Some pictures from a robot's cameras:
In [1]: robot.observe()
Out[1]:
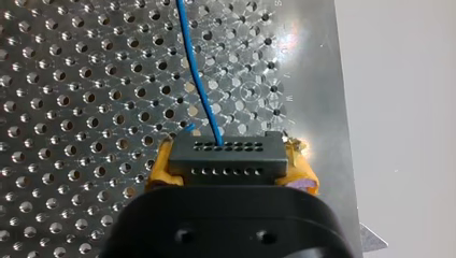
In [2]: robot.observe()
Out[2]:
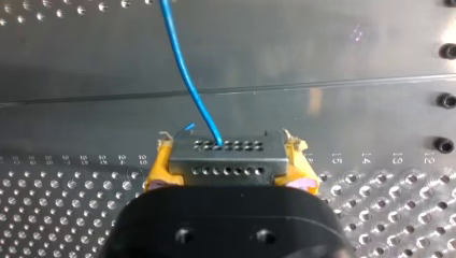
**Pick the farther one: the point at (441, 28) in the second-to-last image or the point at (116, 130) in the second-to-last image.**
the point at (441, 28) in the second-to-last image

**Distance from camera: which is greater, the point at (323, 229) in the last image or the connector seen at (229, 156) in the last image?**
the connector seen at (229, 156) in the last image

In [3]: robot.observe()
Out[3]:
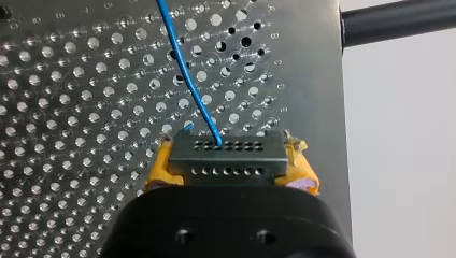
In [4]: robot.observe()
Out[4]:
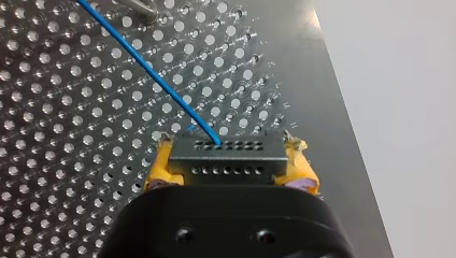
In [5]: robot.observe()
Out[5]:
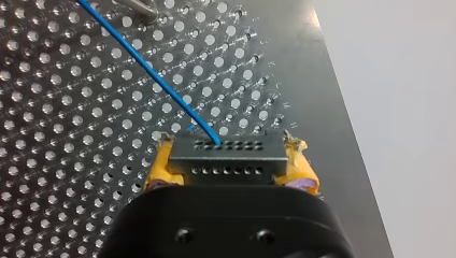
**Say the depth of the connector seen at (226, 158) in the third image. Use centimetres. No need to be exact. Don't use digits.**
twelve centimetres

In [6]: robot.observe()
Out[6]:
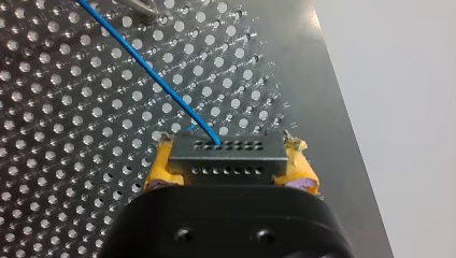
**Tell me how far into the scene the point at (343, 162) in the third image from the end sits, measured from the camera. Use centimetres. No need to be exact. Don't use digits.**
thirty-five centimetres

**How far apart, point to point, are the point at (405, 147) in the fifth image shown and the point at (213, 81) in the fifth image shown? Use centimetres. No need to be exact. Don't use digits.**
twenty-three centimetres

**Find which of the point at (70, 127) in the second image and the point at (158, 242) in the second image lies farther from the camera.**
the point at (70, 127) in the second image

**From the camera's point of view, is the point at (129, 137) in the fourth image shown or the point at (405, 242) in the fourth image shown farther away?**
the point at (405, 242) in the fourth image shown

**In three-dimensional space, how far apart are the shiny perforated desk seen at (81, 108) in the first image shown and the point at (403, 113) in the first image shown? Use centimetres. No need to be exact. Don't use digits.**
twenty-nine centimetres

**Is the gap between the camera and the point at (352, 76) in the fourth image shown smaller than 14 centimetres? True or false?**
false

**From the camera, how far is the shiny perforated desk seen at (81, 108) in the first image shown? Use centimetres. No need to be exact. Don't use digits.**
twenty-six centimetres

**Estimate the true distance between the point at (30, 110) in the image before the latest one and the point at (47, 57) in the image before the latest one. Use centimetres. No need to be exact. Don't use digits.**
six centimetres

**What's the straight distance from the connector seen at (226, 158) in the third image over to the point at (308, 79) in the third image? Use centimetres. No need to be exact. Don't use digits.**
nineteen centimetres

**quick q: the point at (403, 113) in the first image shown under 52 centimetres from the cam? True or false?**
true

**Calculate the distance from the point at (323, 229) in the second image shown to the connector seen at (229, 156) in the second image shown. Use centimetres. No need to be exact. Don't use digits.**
five centimetres

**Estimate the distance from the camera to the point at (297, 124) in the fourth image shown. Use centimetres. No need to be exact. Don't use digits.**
thirty-three centimetres

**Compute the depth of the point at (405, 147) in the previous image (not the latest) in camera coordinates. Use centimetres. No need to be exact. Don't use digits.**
thirty-seven centimetres

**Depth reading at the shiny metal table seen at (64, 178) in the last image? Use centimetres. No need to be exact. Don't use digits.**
thirty-four centimetres

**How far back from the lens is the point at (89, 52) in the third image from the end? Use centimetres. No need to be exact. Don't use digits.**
thirty-one centimetres

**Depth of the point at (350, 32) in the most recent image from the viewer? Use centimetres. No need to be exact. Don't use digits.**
thirty-three centimetres

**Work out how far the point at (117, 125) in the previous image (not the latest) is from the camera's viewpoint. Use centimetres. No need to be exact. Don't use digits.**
thirty-three centimetres

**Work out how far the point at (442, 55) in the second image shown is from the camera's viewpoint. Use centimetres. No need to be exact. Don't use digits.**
twenty-two centimetres

